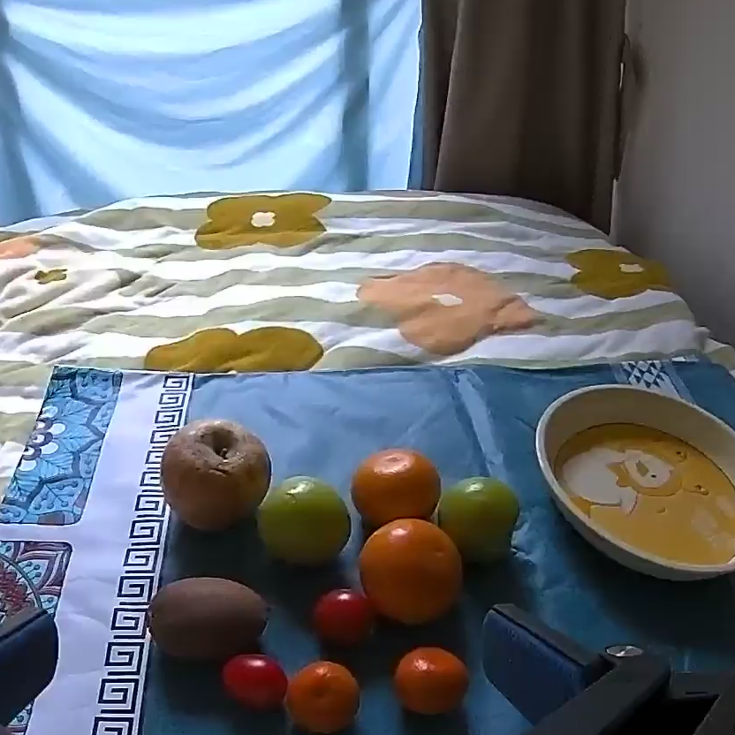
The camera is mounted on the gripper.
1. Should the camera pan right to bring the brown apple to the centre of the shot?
no
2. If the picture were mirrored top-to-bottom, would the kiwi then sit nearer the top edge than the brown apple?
yes
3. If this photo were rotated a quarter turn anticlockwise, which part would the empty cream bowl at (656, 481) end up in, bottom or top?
top
